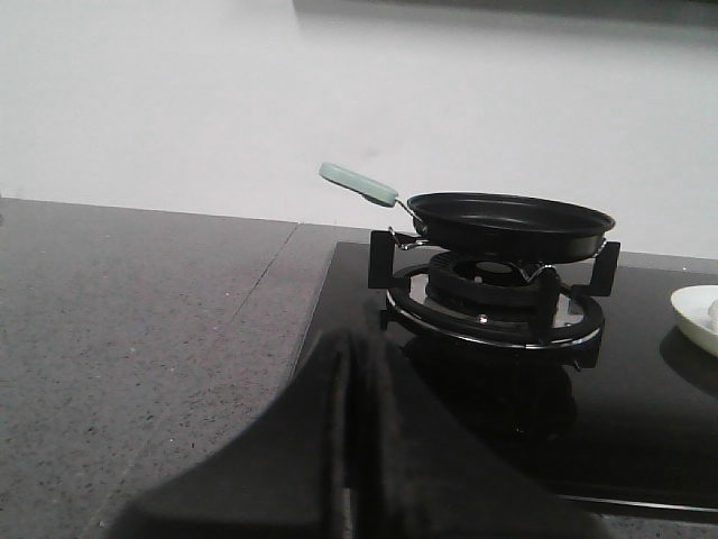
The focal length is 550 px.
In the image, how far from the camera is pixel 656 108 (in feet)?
2.263

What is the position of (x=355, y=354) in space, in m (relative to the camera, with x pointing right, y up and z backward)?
(-0.001, -0.024, -0.120)

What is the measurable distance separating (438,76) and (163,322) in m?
0.460

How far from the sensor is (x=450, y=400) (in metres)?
0.324

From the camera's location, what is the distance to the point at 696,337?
414 millimetres

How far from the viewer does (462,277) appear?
1.434 ft

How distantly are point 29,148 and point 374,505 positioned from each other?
0.816 m

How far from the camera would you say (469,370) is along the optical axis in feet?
1.186

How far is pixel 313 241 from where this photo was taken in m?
0.662

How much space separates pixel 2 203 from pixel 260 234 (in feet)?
1.166

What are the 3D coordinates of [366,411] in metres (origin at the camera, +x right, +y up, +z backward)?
(0.001, -0.030, -0.101)

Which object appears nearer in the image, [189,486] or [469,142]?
[189,486]

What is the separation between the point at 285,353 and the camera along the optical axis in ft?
1.225

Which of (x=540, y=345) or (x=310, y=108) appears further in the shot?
(x=310, y=108)

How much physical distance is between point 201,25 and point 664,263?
0.648m

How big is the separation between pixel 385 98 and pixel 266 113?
155mm

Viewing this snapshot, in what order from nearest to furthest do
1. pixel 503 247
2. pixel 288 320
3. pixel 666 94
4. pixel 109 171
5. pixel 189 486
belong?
1. pixel 189 486
2. pixel 503 247
3. pixel 288 320
4. pixel 666 94
5. pixel 109 171

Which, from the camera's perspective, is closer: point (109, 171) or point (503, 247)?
point (503, 247)

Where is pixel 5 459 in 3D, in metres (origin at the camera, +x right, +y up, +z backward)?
(-0.162, -0.098, -0.253)

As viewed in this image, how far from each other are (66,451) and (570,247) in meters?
0.327

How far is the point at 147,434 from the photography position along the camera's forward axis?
10.98 inches

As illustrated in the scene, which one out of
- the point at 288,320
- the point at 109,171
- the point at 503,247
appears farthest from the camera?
the point at 109,171

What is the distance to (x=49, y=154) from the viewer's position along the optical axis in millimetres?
742
